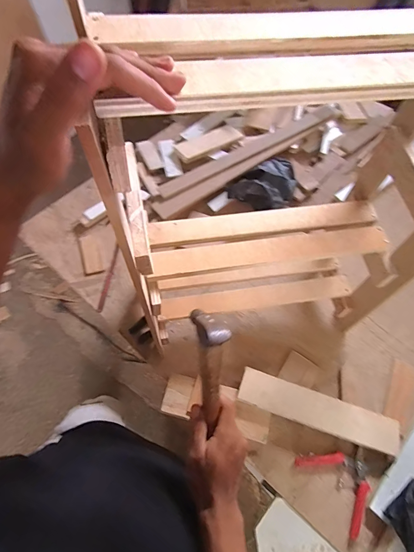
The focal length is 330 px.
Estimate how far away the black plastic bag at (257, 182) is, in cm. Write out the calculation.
Opposite edges: (227, 187), (296, 187)
Physical size across the line of sight ≈ 18.7 cm
Size in the image = 296 - 227 = 69 px
Depth = focal length * physical size / size in the image = 330 * 18.7 / 69 = 89.4 cm
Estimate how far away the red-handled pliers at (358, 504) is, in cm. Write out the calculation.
Opposite edges: (297, 456), (357, 540)
Physical size across the line of sight ≈ 19.8 cm
Size in the image = sqrt((357 - 297)^2 + (540 - 456)^2) = 103 px
Depth = focal length * physical size / size in the image = 330 * 19.8 / 103 = 63.4 cm
